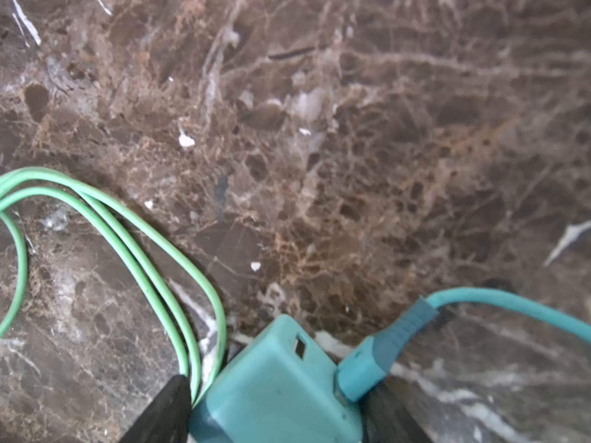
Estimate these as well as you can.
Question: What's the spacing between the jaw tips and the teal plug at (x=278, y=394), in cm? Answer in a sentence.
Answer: From the end effector fingertips to the teal plug at (x=278, y=394) it is 2.2 cm.

